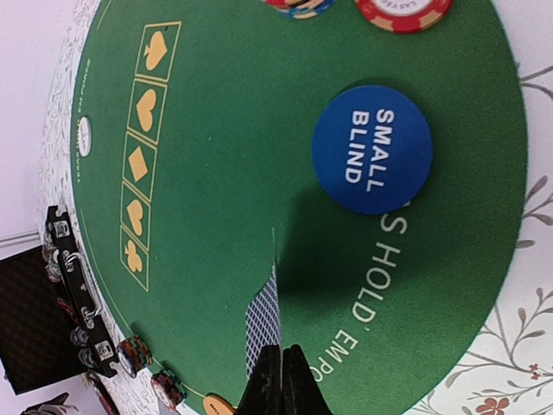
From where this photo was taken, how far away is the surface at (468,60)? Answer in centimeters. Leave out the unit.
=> 7.8
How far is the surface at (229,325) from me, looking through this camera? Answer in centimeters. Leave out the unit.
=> 17.7
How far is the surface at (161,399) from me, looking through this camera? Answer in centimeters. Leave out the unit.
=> 24.3
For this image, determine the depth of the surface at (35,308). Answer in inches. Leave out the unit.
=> 18.4
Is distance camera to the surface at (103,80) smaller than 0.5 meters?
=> Yes
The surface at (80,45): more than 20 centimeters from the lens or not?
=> Yes
